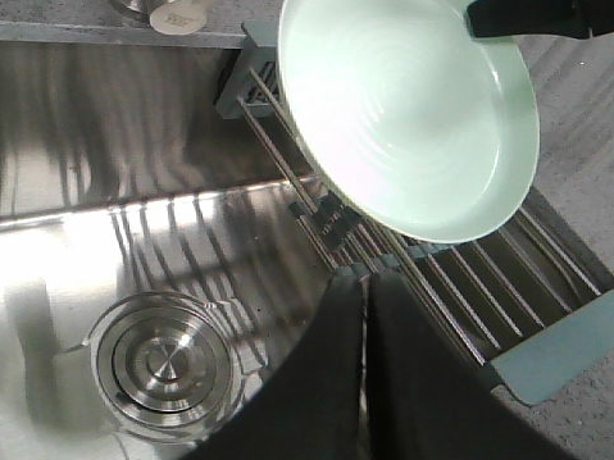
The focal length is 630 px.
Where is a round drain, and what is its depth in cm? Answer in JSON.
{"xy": [164, 363], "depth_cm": 52.1}
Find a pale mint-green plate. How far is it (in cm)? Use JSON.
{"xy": [412, 110], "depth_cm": 38.4}
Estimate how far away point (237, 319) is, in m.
0.57
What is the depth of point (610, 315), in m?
0.51
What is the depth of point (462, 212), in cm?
36.9
